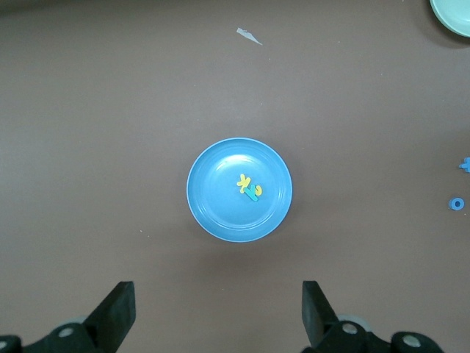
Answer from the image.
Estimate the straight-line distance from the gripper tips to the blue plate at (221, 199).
389 mm
